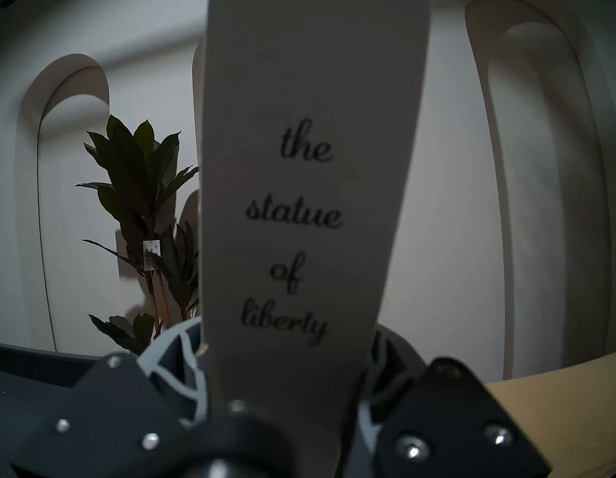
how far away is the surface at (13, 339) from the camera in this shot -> It's roughly 147 cm from the lens.
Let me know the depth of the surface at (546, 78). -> The surface at (546, 78) sits about 132 cm away.
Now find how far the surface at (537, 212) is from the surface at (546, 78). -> Just about 72 cm.
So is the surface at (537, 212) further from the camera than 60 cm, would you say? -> Yes.
